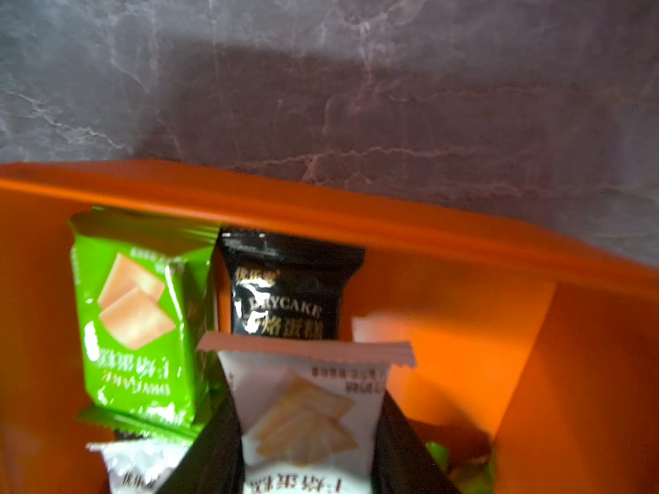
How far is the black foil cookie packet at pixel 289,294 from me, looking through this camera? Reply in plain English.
The estimated depth of the black foil cookie packet at pixel 289,294 from the camera is 10.0 centimeters.

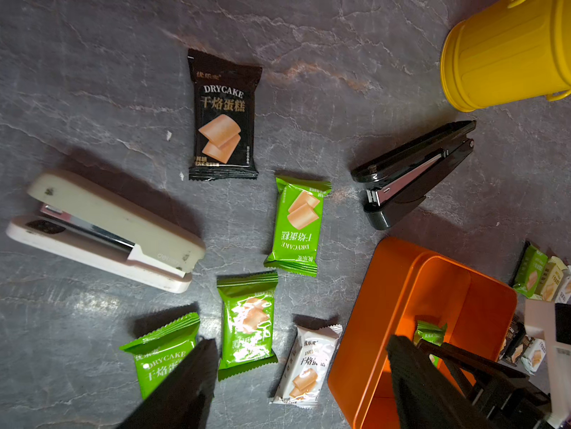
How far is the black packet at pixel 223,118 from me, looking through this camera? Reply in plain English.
The estimated depth of the black packet at pixel 223,118 from the camera is 18.4 centimeters.

